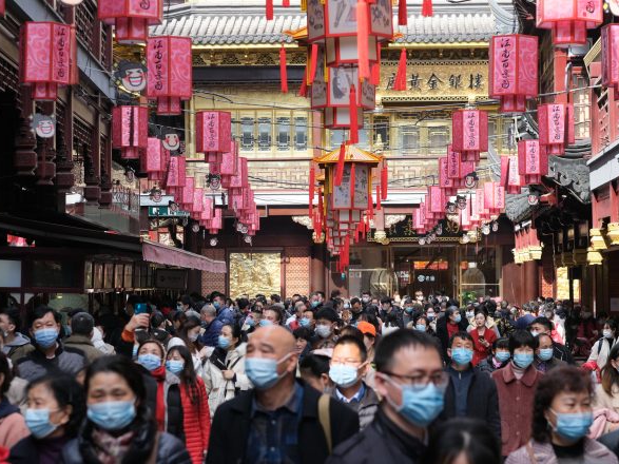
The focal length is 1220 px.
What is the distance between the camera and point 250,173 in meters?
44.9

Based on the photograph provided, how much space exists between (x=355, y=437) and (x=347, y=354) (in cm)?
391

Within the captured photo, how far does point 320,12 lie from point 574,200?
17.5m

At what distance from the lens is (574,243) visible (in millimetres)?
32958

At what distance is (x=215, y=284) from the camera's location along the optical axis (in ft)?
156

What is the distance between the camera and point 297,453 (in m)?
5.72

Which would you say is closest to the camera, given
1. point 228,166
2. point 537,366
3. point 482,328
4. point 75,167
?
point 537,366

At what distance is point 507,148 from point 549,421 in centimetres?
3909

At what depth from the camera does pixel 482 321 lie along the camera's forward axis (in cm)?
1799

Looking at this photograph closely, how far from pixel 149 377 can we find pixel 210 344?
8.33 meters

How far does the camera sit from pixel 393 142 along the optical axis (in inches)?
1796

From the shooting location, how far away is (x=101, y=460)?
18.2 feet

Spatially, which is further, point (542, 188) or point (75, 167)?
point (542, 188)

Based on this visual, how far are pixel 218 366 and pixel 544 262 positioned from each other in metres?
33.5

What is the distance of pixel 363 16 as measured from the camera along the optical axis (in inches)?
488

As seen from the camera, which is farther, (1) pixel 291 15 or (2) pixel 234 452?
(1) pixel 291 15

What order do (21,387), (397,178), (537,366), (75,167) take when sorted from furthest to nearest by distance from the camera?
(397,178) > (75,167) > (537,366) > (21,387)

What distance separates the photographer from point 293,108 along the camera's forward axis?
44.6 meters

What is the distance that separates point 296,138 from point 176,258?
22617 mm

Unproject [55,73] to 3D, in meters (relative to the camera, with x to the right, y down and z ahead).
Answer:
(-3.38, -2.11, 16.30)

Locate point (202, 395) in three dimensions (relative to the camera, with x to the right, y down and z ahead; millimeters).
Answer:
(-820, 1262, 9412)

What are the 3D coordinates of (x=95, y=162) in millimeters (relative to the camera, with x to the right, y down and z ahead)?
(-4311, -1391, 24662)
